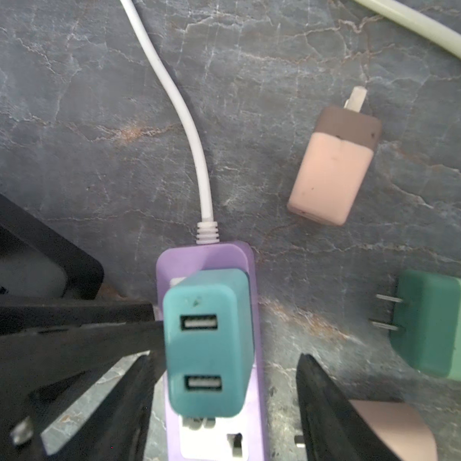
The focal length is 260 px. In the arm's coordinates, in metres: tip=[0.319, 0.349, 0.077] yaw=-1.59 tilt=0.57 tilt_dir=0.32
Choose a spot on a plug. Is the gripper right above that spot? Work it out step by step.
Plug: at (207, 343)
Spot straight below the gripper: (220, 370)
Offset right in the image: about -0.002 m
Offset up in the image: about 0.013 m
Image right, in the arm's axes = (cos(yaw), sin(yaw)) = (cos(-1.59), sin(-1.59)) = (-0.019, -1.000)
Image up, in the arm's axes = (-sin(yaw), cos(yaw)) = (1.000, -0.019)
Move = offset right * image right + offset up * image up = -0.002 * (-0.019, -1.000) + 0.013 * (1.000, -0.019) = (0.013, 0.002) m
Target = tip + move = (0.319, 0.349) + (0.013, 0.002) = (0.332, 0.351) m
Distance to move = sqrt(0.013^2 + 0.002^2) = 0.013 m
Lined up (within 0.02 m)? 0.013 < 0.02, so yes
